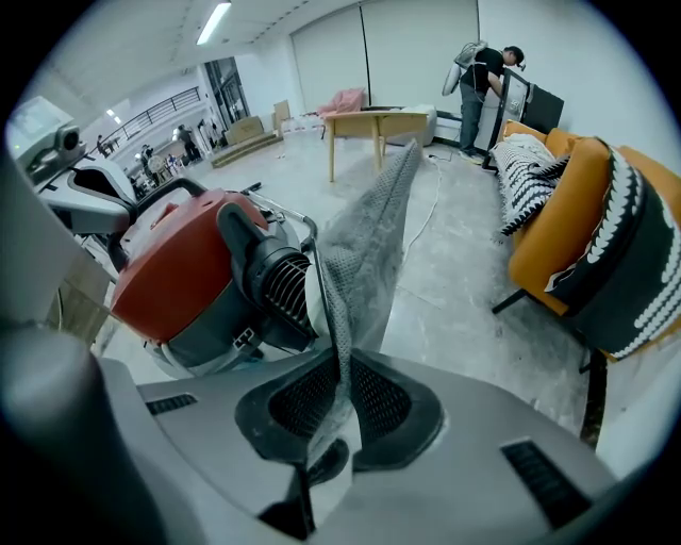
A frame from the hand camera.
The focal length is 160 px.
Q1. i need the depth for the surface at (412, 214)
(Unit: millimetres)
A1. approx. 767 millimetres

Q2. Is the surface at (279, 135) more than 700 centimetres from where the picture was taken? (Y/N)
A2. N

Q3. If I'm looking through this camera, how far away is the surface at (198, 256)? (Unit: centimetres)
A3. approx. 10 centimetres

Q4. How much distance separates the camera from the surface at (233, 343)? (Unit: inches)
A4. approx. 6 inches

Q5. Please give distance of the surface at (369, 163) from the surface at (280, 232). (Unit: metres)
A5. approx. 1.50 metres

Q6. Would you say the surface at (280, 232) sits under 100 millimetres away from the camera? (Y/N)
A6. N

